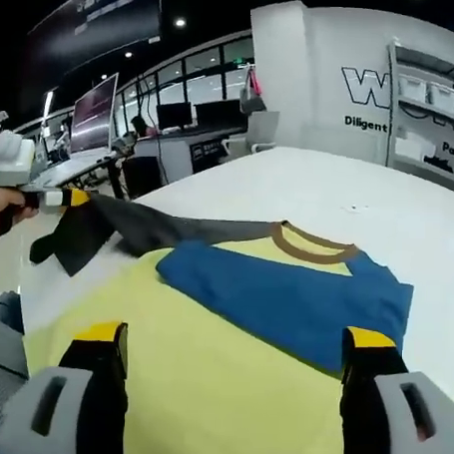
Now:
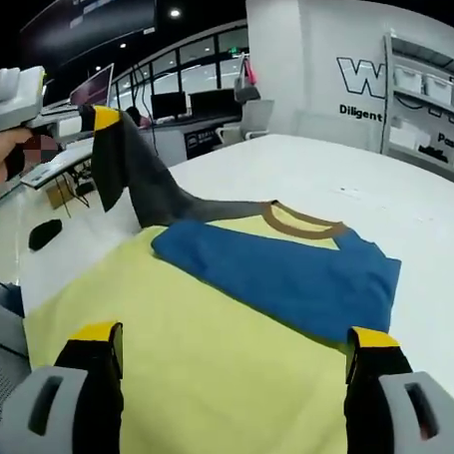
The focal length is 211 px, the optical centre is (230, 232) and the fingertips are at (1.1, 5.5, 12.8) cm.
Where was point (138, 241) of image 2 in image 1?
[142, 264]
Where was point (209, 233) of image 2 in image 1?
[216, 256]
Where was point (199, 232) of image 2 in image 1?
[205, 256]
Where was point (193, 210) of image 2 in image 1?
[198, 231]
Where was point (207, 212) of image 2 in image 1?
[213, 233]
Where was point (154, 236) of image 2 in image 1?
[158, 259]
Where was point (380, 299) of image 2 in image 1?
[393, 326]
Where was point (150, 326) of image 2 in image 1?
[153, 352]
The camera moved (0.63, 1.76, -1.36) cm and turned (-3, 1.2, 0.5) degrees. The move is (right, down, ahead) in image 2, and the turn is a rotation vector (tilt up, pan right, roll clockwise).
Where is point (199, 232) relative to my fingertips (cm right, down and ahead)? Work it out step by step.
Same point in image 1: (205, 256)
Lens distortion: small
With the camera's turn undone = (205, 256) rotated by (3, -1.2, -0.5) degrees = (201, 245)
Parallax in y = 245 - 232 = 13 px
Pixels from centre = 245 - 232 = 13 px
Depth = (focal length * move down - pixels from centre * move ahead) / parallax = (211 * 1.76 - 13 * (-1.36)) / 13 = (371.36 - (-17.68)) / 13 = 389.04 / 13 = 29.9 cm
Right of the camera = (x - centre x) * depth / focal length = (199 - 230) * 29.9 / 211 = -4.4 cm
Down from the camera = (y - centre y) * depth / focal length = (232 - 232) * 29.9 / 211 = 0.0 cm
From the fingertips = (right, down, depth) - fingertips = (-4.4, 0.0, 29.9) - (1.1, 5.5, 12.8) = (-5.5, -5.5, 17.1) cm
Between the fingers? no
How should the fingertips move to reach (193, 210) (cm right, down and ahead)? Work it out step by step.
Same point in image 1: (198, 231)
Lens distortion: small
With the camera's turn undone = (198, 231) rotated by (3, -1.2, -0.5) degrees = (193, 220)
Parallax in y = 220 - 210 = 10 px
Pixels from centre = 220 - 232 = -12 px
Depth = (focal length * move down - pixels from centre * move ahead) / parallax = (211 * 1.76 - (-12) * (-1.36)) / 10 = (371.36 - 16.32) / 10 = 355.04 / 10 = 35.5 cm
Right of the camera ~ -6.4 cm
Down from the camera ~ -3.8 cm
From the fingertips = (right, down, depth) - fingertips = (-6.4, -3.8, 35.5) - (1.1, 5.5, 12.8) = (-7.5, -9.3, 22.7) cm
Between the fingers? no
